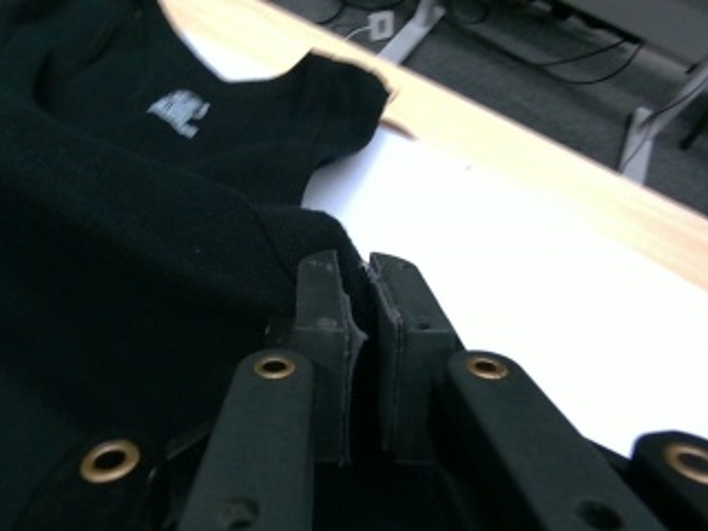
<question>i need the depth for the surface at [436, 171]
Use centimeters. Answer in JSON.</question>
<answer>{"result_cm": 28.9}</answer>
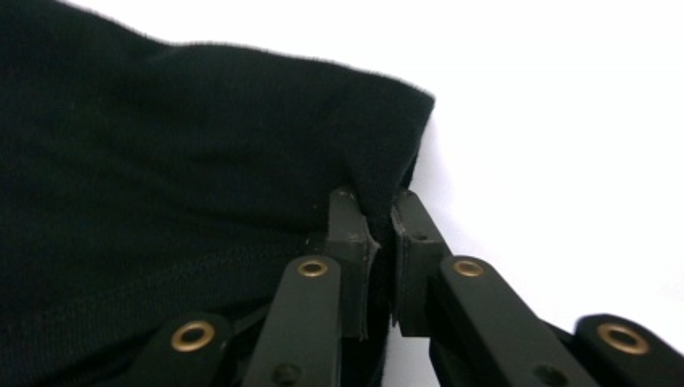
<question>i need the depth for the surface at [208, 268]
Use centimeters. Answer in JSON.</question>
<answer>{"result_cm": 11.4}</answer>
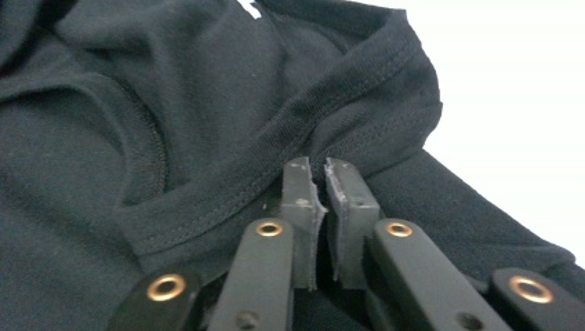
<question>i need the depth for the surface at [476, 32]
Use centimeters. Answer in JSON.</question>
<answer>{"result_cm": 19.5}</answer>
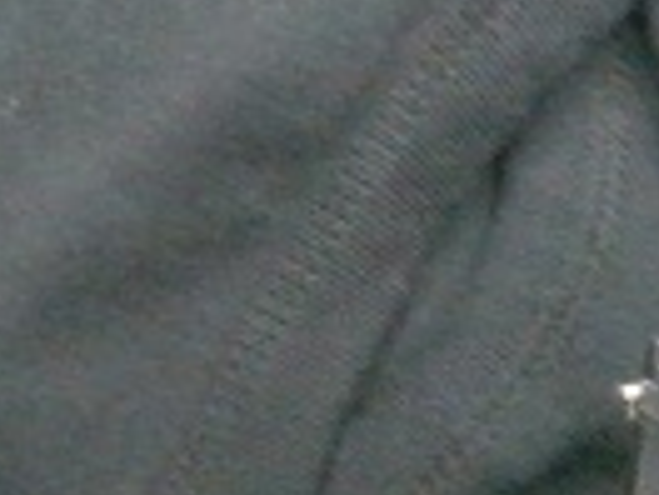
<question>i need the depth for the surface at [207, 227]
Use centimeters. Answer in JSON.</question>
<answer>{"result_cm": 14.7}</answer>
